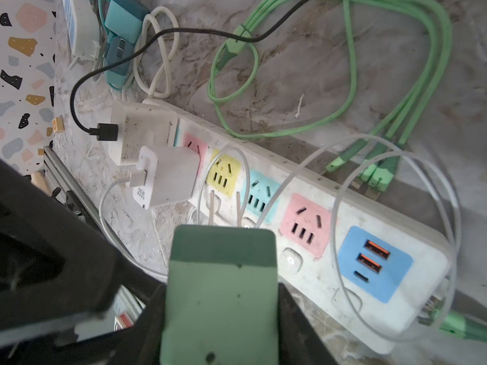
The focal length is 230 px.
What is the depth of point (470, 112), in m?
0.13
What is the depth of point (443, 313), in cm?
14.2
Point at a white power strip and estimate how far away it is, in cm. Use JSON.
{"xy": [288, 211], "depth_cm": 17.4}
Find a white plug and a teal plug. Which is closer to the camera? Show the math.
White plug: pixel (168, 178), depth: about 20.4 cm
Teal plug: pixel (124, 16), depth: about 28.7 cm
Compare the depths: 20.4 < 28.7
Answer: white plug
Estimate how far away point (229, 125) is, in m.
0.24
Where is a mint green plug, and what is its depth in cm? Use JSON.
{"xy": [222, 274], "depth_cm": 7.9}
